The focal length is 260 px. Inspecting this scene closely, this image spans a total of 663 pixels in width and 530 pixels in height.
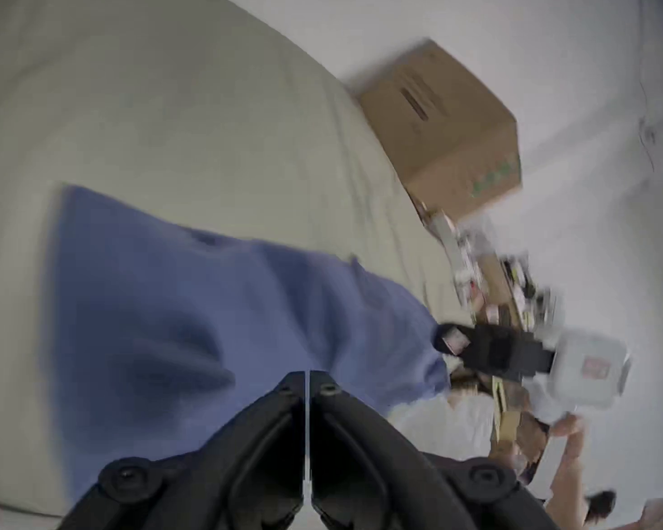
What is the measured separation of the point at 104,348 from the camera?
0.093 metres

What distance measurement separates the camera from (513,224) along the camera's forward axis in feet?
6.357

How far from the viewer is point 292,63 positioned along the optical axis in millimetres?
578

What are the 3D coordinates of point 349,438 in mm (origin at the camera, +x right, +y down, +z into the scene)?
(6, 50, 64)

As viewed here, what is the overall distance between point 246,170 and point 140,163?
113 mm

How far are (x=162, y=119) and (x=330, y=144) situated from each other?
13.68 inches

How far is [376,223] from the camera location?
470 millimetres

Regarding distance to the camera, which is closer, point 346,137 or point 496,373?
point 496,373

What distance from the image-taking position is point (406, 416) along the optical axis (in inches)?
12.21

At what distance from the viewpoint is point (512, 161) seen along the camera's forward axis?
825mm

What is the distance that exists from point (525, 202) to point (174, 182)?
2328 millimetres

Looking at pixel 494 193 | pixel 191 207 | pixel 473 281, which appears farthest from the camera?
pixel 473 281

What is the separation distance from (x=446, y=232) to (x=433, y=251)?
0.322 meters

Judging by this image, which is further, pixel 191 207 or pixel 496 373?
pixel 496 373

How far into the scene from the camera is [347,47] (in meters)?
0.842

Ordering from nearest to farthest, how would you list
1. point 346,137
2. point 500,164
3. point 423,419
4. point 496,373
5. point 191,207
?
1. point 191,207
2. point 496,373
3. point 423,419
4. point 346,137
5. point 500,164

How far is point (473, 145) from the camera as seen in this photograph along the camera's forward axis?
28.95 inches

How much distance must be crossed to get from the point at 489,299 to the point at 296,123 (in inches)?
66.03

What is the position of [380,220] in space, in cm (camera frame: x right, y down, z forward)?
(9.8, -8.6, 49.5)

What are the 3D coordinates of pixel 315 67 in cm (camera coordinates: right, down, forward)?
(-4.0, -73.1, 76.9)

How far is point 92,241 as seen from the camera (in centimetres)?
10.4

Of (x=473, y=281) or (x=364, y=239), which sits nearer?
(x=364, y=239)

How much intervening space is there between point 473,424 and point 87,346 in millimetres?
844
